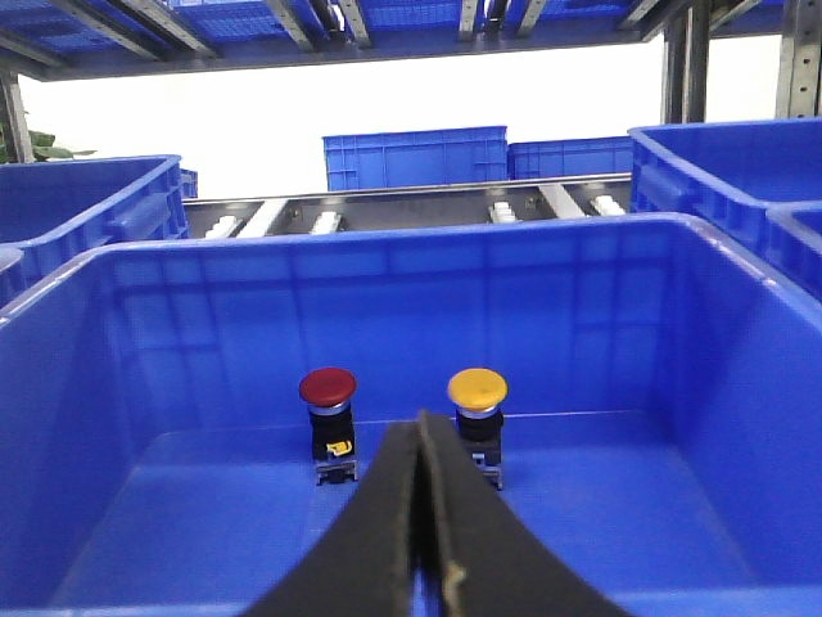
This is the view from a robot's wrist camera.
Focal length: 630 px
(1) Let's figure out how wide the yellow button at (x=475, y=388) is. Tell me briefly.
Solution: Measured across, the yellow button at (x=475, y=388) comes to 36 millimetres.
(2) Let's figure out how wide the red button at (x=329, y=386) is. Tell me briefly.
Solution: Measured across, the red button at (x=329, y=386) comes to 36 millimetres.
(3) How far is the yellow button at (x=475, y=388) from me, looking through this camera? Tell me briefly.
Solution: The distance from the camera to the yellow button at (x=475, y=388) is 393 millimetres.
